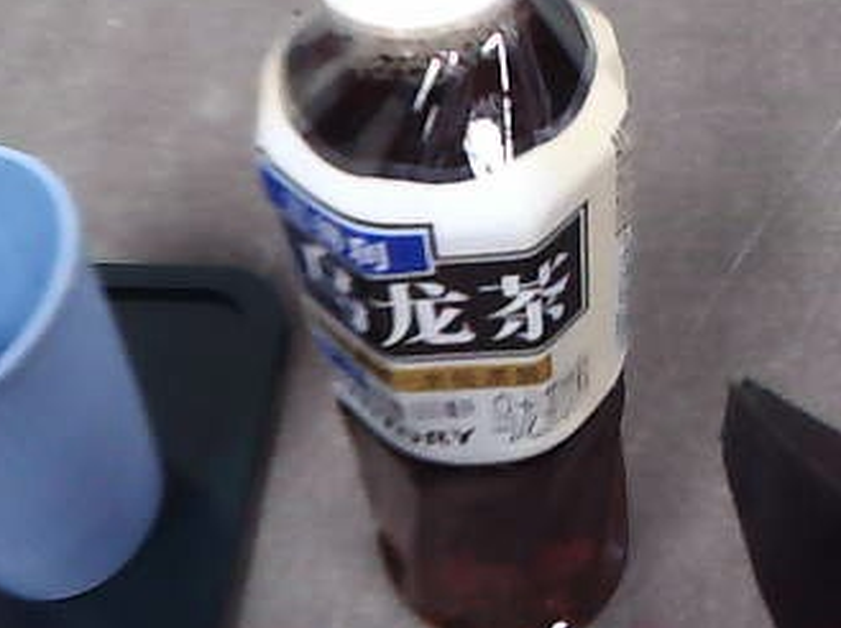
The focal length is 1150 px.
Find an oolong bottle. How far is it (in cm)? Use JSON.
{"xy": [463, 236], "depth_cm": 16.5}
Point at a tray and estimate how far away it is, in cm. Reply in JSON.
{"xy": [180, 562], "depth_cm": 30.4}
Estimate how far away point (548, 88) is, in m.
0.165
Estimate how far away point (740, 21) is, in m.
0.410
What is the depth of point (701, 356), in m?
0.325
